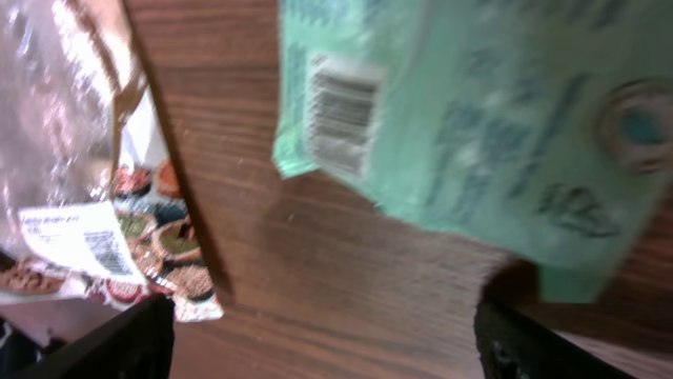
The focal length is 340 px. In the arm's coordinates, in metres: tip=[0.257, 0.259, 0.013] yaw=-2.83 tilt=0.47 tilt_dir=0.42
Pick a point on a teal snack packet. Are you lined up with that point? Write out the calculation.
Teal snack packet: pixel (480, 108)
Where the gripper would land: (364, 265)
Gap right in the picture ≈ 0.025 m
Gap up in the picture ≈ 0.056 m
Picture right, in the arm's axes = (cos(yaw), sin(yaw)) = (cos(-2.83), sin(-2.83)) = (-0.952, -0.307)
Picture up, in the arm's axes = (-sin(yaw), cos(yaw)) = (0.307, -0.952)
Move = gap right · picture right + gap up · picture up = 0.025 · (-0.952, -0.307) + 0.056 · (0.307, -0.952) = (-0.007, -0.061) m
Goal = tip + move = (0.257, 0.259) + (-0.007, -0.061) = (0.250, 0.198) m
Distance to move = √((-0.007)² + (-0.061)²) = 0.061 m
Lined up (within 0.02 m)? 0.061 ≥ 0.02, so no
